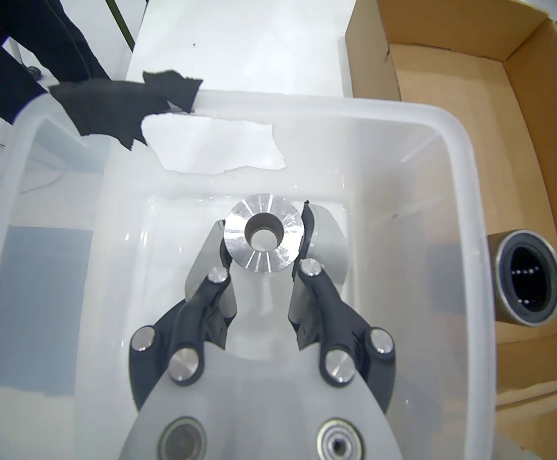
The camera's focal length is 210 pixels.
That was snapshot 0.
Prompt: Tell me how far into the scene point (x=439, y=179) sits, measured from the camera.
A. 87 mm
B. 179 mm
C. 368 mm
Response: A

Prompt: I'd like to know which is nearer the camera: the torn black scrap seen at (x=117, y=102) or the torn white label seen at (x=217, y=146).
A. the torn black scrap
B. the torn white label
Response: A

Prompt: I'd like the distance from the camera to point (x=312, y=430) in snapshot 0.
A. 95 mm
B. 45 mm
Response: B

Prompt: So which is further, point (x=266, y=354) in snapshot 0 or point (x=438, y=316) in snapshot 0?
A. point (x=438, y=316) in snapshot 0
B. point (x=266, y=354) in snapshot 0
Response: B

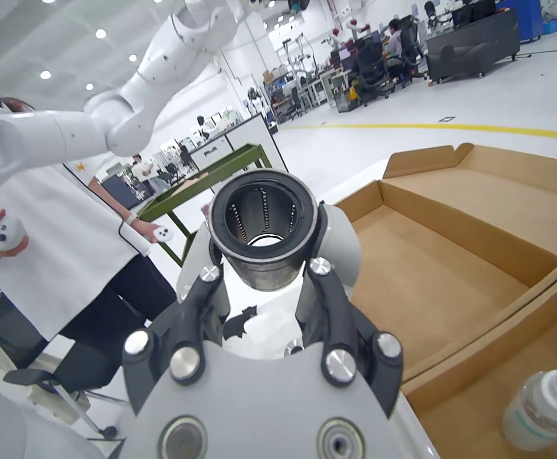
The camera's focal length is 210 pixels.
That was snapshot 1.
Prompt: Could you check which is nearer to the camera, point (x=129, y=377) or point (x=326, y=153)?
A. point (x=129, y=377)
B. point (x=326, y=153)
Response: A

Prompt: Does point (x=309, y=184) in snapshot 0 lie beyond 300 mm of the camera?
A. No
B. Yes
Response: A

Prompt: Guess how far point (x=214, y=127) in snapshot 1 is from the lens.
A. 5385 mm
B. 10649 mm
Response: A

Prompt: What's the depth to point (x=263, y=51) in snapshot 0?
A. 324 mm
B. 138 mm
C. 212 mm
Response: C

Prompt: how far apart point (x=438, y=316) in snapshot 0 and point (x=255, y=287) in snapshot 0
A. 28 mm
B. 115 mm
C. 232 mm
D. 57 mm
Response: B

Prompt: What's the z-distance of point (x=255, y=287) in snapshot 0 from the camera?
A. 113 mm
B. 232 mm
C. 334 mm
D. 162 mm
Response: D

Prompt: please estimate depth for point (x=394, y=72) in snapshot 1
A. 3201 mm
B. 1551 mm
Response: A

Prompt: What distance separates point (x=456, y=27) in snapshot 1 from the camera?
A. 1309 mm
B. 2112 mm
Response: B

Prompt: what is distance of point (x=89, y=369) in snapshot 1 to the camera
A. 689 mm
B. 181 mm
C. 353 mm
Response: A

